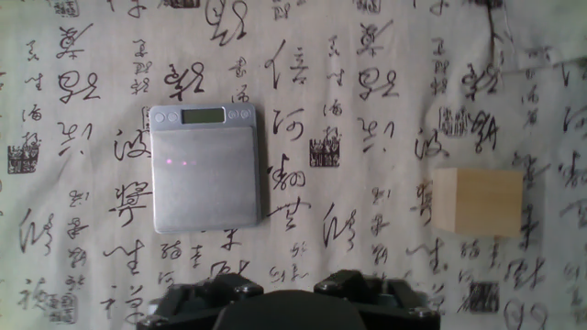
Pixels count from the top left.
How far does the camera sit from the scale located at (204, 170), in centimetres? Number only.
40

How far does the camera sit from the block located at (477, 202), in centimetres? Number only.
37

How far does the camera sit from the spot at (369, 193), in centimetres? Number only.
42

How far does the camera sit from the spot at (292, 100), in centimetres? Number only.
42

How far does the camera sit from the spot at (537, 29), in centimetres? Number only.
43

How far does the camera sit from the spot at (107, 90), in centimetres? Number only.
42

